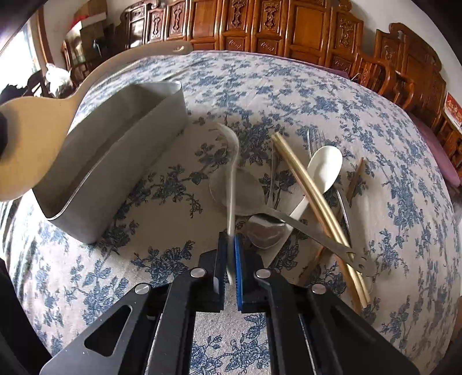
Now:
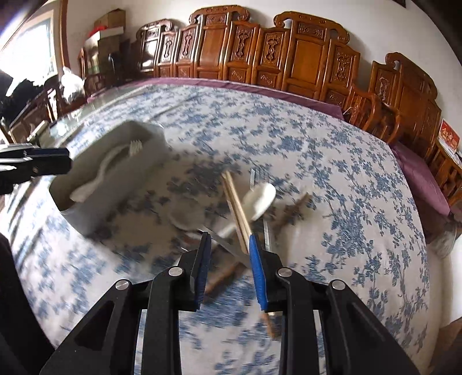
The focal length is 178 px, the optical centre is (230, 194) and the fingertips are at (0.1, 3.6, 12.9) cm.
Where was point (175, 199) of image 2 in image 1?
[214, 174]
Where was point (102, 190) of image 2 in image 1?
[101, 172]
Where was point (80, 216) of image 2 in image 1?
[76, 219]
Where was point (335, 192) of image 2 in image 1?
[383, 158]
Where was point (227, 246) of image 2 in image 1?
[305, 229]
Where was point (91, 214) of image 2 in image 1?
[92, 213]
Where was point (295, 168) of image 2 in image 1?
[341, 130]
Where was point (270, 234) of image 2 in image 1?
[346, 208]
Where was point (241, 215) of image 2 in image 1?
[312, 187]
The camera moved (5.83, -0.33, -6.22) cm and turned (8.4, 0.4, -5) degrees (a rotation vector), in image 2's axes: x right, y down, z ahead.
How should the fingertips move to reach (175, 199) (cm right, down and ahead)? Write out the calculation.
In image 1: (214, 174)
Lens distortion: small
Corrected for the turn = (214, 174) rotated by (-8.4, -0.4, 5) degrees = (214, 199)
Shift in x = 214 - 175 = 39 px
Pixels from centre = 214 - 230 = -16 px
Depth = (focal length · move right - pixels from centre · move ahead) / shift = (178 · 5.83 - (-16) · (-6.22)) / 39 = (1037.74 - 99.52) / 39 = 938.22 / 39 = 24.1 cm
Right of the camera ≈ -7.6 cm
Down from the camera ≈ 0.7 cm
Offset = (right, down, depth) - fingertips = (-7.6, 0.7, 24.1) - (0.1, 3.6, 12.9) = (-7.7, -2.9, 11.2) cm
Between the fingers? no
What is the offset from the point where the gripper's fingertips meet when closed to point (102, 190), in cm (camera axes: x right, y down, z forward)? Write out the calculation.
In image 1: (101, 172)
Lens distortion: too large to triangulate
Depth ≈ 18.3 cm
Right of the camera ≈ -16.1 cm
Down from the camera ≈ -0.6 cm
Offset = (right, down, depth) - fingertips = (-16.1, -0.6, 18.3) - (0.1, 3.6, 12.9) = (-16.2, -4.2, 5.4) cm
Between the fingers? no
